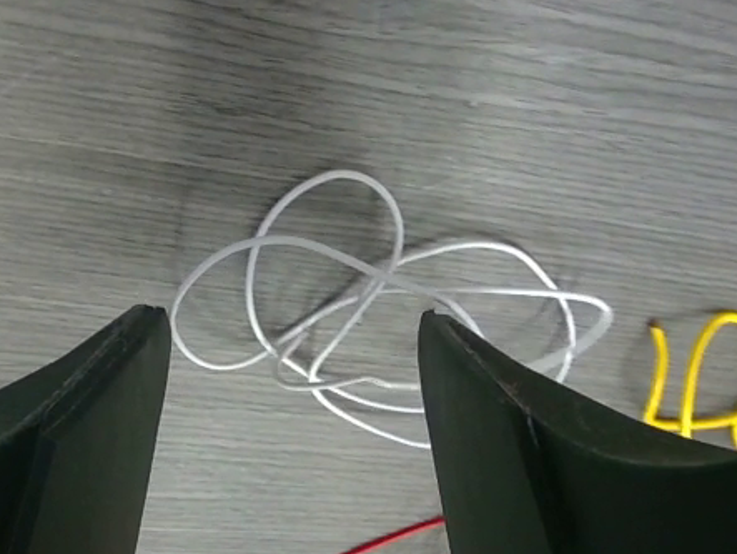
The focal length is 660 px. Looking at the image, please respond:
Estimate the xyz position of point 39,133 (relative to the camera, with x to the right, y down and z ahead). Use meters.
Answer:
(-0.072, -0.031, 0.134)

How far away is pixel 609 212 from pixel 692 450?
0.368 ft

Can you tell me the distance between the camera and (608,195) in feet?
0.564

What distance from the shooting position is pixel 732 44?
0.510 feet

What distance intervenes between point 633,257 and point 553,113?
52 mm

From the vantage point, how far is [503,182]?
0.537 feet

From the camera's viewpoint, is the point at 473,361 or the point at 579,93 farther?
the point at 579,93

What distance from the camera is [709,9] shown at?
0.491 feet

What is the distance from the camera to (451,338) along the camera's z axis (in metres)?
0.120

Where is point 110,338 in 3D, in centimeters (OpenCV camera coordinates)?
(-4.6, 1.1, 11.3)

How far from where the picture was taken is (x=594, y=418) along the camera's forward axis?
8.7 cm

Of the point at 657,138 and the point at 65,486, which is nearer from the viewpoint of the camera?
the point at 65,486

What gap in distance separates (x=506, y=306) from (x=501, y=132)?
0.170 feet

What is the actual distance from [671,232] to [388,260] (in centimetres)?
7.7

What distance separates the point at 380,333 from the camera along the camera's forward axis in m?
0.182

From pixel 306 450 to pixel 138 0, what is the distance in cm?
13.5

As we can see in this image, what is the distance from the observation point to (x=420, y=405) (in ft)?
0.657

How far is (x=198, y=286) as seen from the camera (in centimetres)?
16.3

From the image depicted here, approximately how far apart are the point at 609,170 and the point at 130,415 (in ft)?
0.416

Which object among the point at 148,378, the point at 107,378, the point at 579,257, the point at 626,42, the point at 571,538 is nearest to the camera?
the point at 571,538

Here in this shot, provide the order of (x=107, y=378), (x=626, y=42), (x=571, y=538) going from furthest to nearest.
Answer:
1. (x=626, y=42)
2. (x=107, y=378)
3. (x=571, y=538)

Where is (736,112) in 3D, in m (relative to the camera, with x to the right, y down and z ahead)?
(0.090, -0.041, 0.166)
